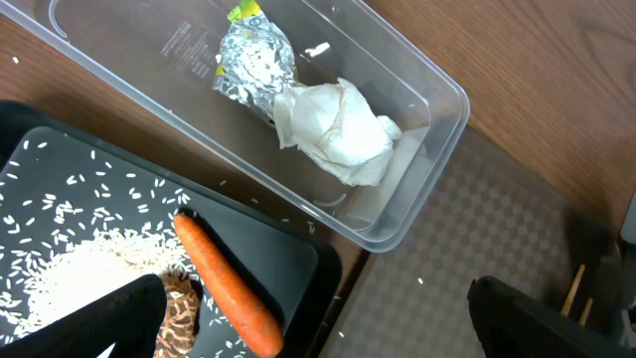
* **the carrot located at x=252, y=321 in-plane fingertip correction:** 52 millimetres to the left, 139 millimetres down.
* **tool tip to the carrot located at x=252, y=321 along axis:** 106 millimetres.
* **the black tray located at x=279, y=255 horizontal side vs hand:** Left.
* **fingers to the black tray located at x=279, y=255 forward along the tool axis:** 156 millimetres.
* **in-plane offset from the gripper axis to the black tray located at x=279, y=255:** 35 millimetres to the left, 114 millimetres down.
